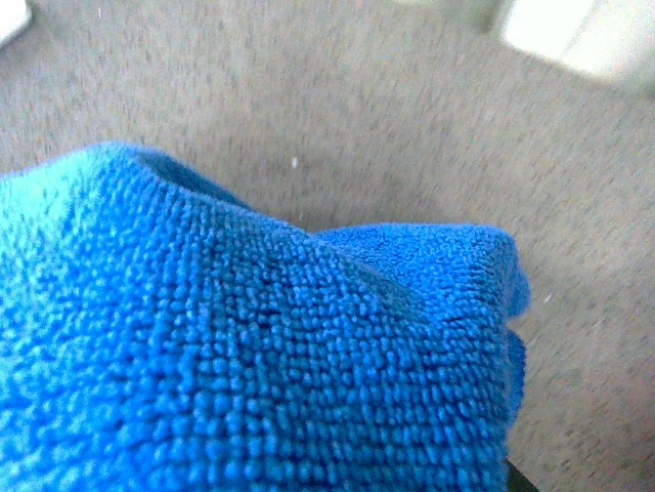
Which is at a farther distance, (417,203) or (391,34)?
(391,34)

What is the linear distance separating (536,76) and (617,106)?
0.233 ft

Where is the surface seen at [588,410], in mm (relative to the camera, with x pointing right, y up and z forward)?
(156, -95, 241)

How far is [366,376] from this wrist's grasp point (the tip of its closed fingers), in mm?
40

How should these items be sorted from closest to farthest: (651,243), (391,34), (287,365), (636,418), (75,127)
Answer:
(287,365) → (636,418) → (651,243) → (75,127) → (391,34)

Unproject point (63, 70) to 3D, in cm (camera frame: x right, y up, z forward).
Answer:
(-23.6, 16.2, 36.1)

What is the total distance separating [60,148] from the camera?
1.058 ft

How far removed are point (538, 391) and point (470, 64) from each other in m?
0.27

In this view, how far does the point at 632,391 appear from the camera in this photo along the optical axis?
24.6 cm

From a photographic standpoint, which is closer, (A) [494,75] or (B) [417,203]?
(B) [417,203]

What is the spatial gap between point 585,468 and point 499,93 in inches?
11.11

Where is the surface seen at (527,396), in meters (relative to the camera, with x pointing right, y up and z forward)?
(0.121, -0.088, 0.244)

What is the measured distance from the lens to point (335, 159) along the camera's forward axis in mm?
321

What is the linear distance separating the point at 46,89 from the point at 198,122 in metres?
0.14

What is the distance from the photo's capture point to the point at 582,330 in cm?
26.3

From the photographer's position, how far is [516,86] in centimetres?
34.3

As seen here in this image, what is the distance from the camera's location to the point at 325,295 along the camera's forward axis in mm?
66

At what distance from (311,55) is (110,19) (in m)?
0.20

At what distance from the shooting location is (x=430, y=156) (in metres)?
0.32

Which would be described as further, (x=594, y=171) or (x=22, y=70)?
(x=22, y=70)

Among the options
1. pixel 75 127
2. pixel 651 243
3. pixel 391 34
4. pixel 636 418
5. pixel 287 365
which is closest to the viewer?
pixel 287 365

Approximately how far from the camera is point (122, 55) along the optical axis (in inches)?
14.58

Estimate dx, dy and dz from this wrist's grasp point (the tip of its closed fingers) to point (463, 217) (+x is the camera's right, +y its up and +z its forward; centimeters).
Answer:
(9.2, 4.7, 19.9)

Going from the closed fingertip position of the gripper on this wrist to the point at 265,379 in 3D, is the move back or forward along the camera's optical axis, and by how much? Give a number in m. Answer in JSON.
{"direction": "back", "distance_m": 0.041}

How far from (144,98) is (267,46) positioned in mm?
122

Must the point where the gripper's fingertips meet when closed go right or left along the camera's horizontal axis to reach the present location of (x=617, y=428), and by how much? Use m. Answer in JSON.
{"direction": "right", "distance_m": 0.162}

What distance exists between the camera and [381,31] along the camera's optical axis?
1.230 ft
